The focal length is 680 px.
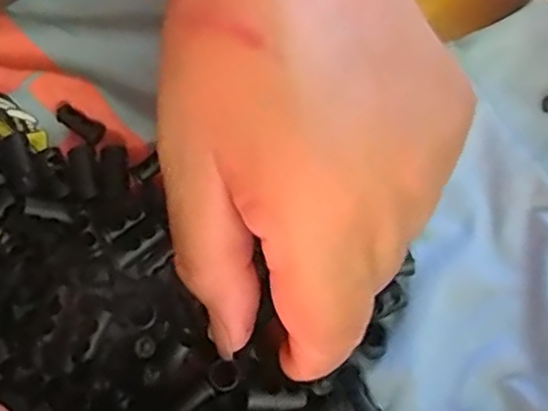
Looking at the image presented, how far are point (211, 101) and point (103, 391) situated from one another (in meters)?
0.095

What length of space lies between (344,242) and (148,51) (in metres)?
0.123

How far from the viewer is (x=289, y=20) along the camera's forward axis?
0.155 m

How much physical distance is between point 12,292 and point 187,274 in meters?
0.066

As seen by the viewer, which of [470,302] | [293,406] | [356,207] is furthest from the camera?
[470,302]

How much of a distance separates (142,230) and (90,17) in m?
0.084

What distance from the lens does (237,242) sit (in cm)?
17.8

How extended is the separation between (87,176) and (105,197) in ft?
0.034

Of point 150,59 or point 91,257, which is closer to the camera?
point 91,257

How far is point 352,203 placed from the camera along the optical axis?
0.151m

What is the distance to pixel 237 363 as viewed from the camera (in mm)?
202

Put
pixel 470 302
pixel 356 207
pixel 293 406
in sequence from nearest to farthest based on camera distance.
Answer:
1. pixel 356 207
2. pixel 293 406
3. pixel 470 302

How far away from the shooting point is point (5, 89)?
230mm

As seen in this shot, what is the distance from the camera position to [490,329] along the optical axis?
21.9cm

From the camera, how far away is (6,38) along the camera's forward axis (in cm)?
23.8

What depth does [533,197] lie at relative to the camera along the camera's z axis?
0.745 ft

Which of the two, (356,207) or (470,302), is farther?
(470,302)

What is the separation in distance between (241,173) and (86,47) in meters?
0.112

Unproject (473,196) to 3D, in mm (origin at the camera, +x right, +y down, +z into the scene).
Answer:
(67, -3, 229)

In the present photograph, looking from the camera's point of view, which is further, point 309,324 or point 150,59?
point 150,59

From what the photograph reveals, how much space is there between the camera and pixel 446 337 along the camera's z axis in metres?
0.218

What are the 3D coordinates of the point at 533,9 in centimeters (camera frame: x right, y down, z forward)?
(9.1, -6.9, 23.8)

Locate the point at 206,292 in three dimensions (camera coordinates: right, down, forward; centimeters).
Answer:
(-1.8, 2.3, 18.4)
